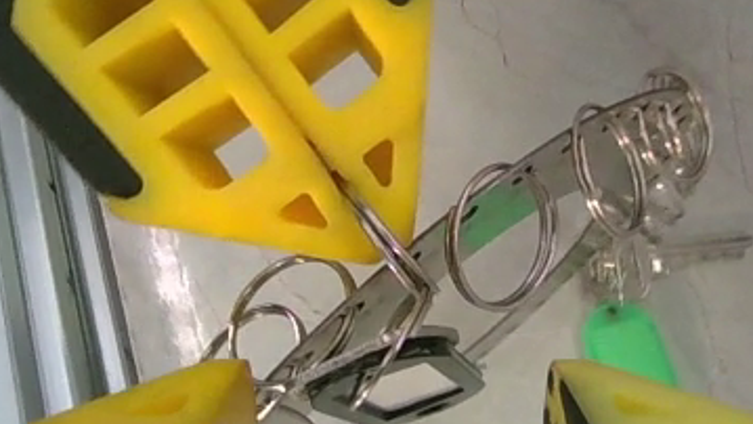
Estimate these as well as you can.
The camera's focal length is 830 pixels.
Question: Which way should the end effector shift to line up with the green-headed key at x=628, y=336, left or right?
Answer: Right

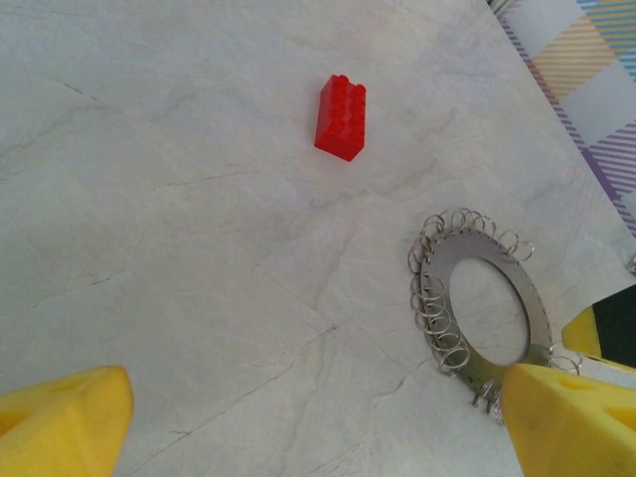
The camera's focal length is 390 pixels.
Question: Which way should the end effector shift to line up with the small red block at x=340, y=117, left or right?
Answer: Right

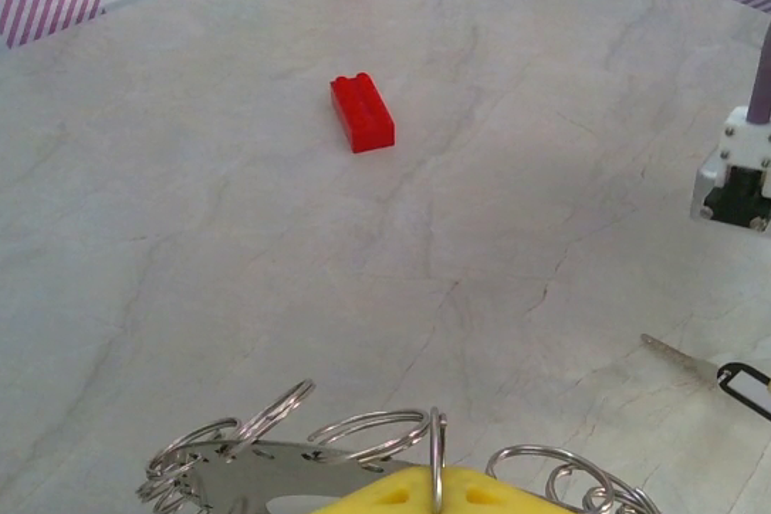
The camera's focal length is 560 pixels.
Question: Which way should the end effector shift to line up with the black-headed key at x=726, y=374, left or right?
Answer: Right

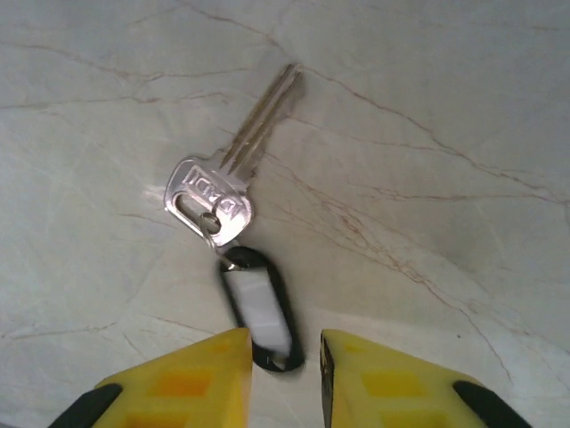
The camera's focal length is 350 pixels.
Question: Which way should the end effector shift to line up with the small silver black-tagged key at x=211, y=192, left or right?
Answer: Left

